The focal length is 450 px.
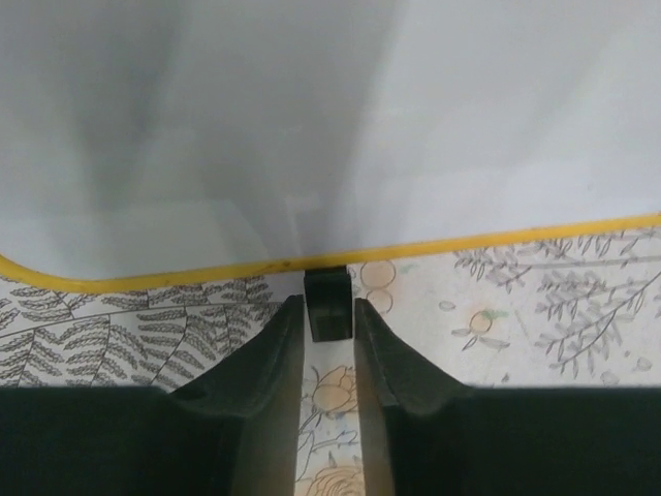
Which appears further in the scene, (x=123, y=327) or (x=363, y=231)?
(x=123, y=327)

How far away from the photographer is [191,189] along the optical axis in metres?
0.103

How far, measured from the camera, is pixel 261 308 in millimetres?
155

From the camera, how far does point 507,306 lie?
6.44 inches

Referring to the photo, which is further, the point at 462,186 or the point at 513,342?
the point at 513,342

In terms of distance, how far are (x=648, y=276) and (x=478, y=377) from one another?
0.258 feet

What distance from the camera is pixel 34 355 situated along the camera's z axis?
147mm

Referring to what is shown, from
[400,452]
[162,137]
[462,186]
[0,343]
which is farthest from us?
[0,343]

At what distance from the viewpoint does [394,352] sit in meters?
0.096

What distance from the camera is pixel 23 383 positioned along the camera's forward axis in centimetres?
14.7

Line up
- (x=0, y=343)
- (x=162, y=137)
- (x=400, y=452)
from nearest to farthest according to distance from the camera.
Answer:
(x=400, y=452), (x=162, y=137), (x=0, y=343)

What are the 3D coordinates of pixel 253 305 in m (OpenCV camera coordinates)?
(-0.027, 0.020, 0.154)

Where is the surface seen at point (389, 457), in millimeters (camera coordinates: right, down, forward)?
(10, 34, 72)

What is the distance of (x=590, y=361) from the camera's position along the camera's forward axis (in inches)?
6.56

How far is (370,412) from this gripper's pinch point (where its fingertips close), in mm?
48

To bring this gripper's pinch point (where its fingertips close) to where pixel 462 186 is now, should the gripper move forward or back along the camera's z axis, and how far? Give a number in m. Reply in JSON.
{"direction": "back", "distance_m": 0.033}

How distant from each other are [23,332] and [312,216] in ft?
0.355

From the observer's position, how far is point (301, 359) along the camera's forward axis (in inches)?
5.61

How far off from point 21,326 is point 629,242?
0.727 ft

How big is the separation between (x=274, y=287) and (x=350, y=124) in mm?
75

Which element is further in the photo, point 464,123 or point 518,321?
point 518,321

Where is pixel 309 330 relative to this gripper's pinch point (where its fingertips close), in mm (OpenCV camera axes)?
(-8, 9, 7)

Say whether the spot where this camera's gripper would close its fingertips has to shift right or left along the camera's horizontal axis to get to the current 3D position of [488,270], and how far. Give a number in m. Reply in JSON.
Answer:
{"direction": "right", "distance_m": 0.058}

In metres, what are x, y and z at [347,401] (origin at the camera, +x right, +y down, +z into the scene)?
(0.006, 0.055, 0.157)

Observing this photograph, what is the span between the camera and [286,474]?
0.355 feet

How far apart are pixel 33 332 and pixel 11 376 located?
0.64 inches

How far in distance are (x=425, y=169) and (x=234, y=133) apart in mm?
46
